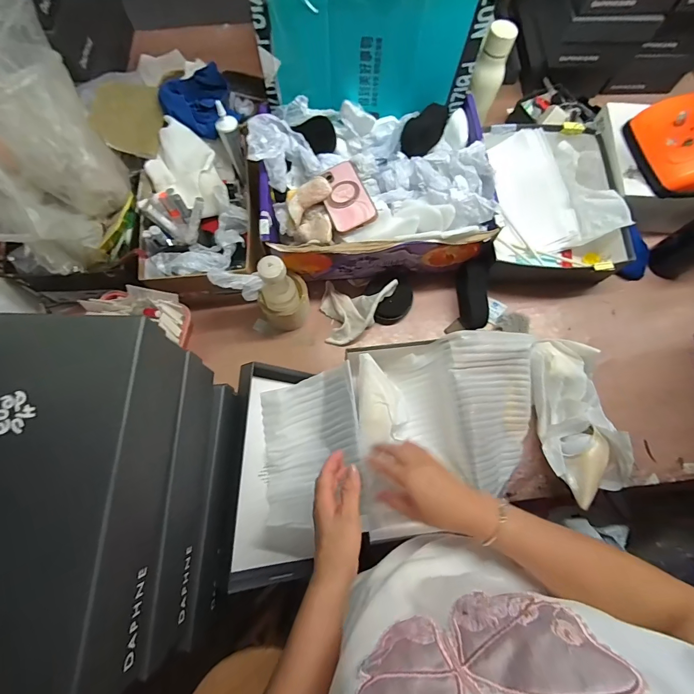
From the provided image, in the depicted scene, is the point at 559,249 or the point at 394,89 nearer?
the point at 394,89

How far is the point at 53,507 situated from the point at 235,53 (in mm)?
1110

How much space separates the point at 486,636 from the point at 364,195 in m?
0.59

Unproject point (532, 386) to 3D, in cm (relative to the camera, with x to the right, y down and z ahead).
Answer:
(32.3, 6.8, 64.6)

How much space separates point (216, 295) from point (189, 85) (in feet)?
1.32

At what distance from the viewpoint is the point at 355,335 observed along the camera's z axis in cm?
69.9

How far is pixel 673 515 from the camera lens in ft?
2.94

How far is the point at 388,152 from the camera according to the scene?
0.68 meters

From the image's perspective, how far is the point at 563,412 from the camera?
626 millimetres

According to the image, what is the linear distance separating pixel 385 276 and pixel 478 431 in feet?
1.05

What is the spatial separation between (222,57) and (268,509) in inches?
42.98

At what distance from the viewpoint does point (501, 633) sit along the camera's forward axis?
0.857 ft

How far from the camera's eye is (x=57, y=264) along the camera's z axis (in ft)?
1.96

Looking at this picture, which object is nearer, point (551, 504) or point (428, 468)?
point (428, 468)

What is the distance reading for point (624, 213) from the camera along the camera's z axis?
679mm

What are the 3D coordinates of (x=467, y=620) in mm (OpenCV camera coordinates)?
(94, 214, 290)

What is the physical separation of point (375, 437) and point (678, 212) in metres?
0.73

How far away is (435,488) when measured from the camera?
0.44 metres

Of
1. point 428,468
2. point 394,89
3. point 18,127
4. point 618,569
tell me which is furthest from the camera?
point 394,89

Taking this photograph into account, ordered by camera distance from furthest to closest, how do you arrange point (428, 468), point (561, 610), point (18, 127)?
point (18, 127) > point (428, 468) > point (561, 610)

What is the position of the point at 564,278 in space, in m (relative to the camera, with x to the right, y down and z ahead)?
(0.440, -0.138, 0.751)

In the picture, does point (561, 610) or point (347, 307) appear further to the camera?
point (347, 307)

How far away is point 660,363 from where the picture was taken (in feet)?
2.36
